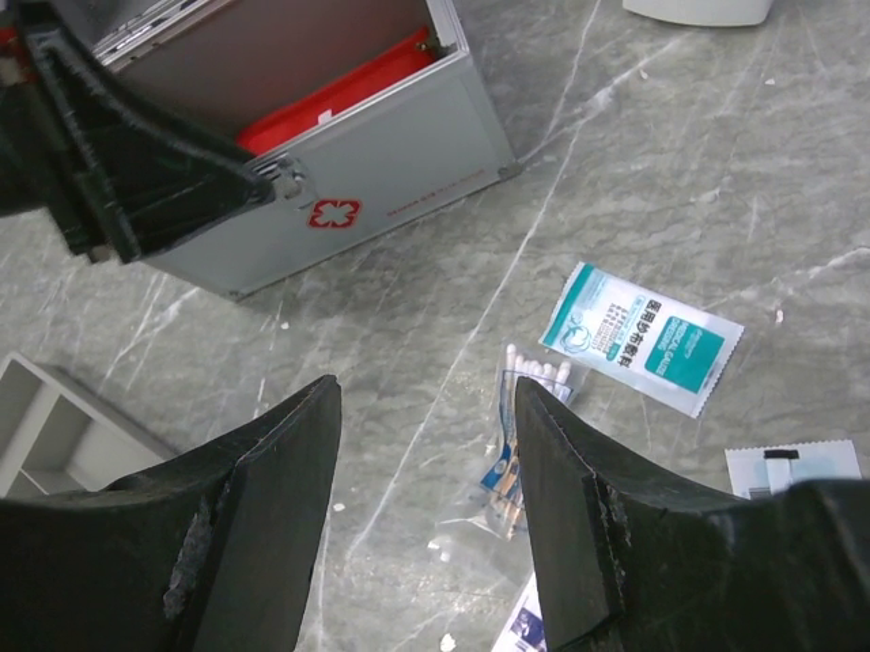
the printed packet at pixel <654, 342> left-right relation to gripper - Right
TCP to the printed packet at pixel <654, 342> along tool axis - 4.3 in
